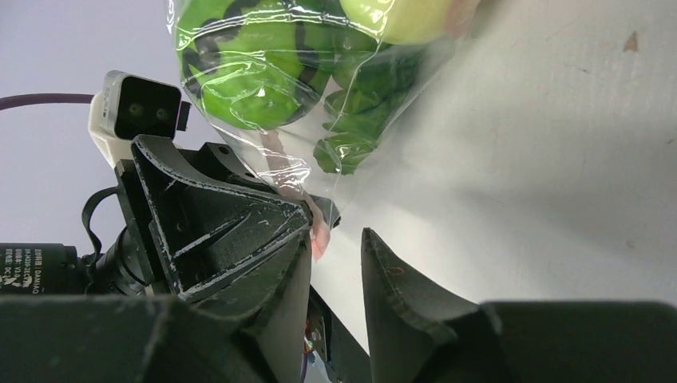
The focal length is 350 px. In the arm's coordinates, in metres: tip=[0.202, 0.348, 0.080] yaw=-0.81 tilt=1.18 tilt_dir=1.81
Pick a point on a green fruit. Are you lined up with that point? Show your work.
Green fruit: pixel (257, 61)
Going straight down, the gripper lands at: (446, 206)
Error right in the picture ≈ -0.026 m
Error up in the picture ≈ 0.069 m
Picture right, in the arm's axes = (cos(yaw), sin(yaw)) = (cos(-0.81), sin(-0.81)) = (0.689, -0.724)
Picture up, in the arm's axes = (-sin(yaw), cos(yaw)) = (0.724, 0.689)
Move = error right · picture right + error up · picture up = -0.026 · (0.689, -0.724) + 0.069 · (0.724, 0.689) = (0.032, 0.066) m
Goal = tip + move = (0.202, 0.348) + (0.032, 0.066) = (0.234, 0.414) m
Length of the move = √(0.032² + 0.066²) = 0.073 m
Lined up (within 0.02 m)? 0.073 ≥ 0.02, so no
